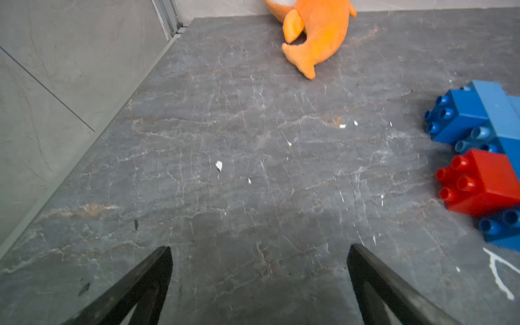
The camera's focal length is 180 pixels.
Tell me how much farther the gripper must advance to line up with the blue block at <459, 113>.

About 8.1 cm

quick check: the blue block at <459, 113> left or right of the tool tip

Right

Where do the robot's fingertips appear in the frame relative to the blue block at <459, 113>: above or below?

Below

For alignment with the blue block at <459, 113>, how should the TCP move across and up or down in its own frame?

16.1 cm right / 5.1 cm up

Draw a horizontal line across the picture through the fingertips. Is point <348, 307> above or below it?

Below

